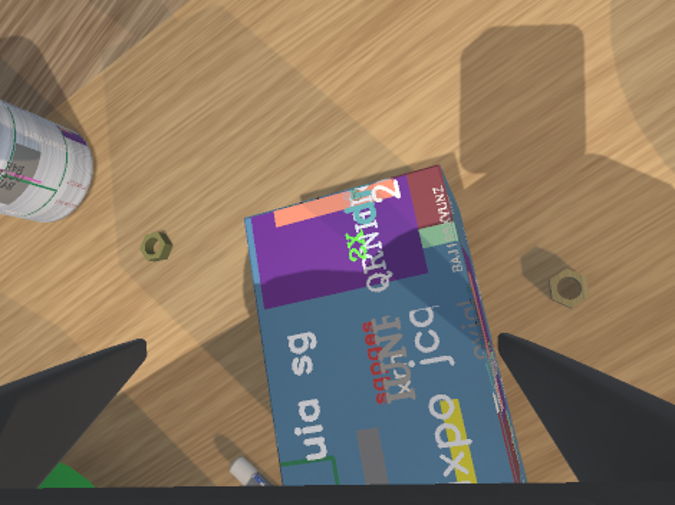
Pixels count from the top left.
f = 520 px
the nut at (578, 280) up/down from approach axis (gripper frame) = up by 0.010 m
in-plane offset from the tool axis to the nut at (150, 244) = left by 0.092 m / up by 0.015 m
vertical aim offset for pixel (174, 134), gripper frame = up by 0.071 m
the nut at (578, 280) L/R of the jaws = right
